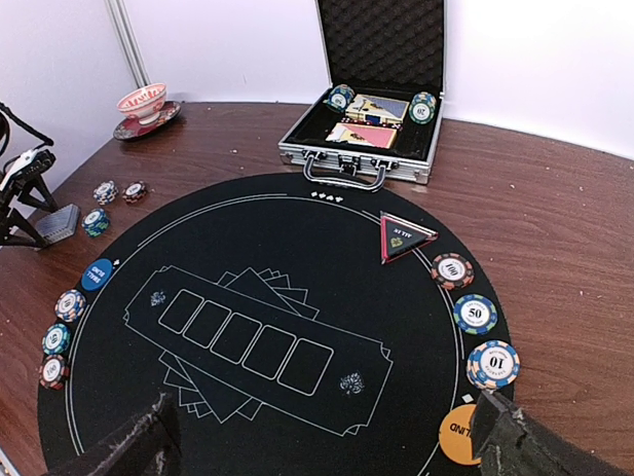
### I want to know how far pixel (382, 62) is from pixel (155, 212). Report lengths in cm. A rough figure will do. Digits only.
42

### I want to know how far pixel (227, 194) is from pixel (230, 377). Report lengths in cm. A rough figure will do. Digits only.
25

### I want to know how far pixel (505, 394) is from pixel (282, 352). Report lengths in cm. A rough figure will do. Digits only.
19

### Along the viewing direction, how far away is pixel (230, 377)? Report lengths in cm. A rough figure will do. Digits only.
28

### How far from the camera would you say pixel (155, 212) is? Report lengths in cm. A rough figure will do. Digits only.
45

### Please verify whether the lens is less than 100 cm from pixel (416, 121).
yes

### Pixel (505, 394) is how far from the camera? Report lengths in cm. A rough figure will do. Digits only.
23

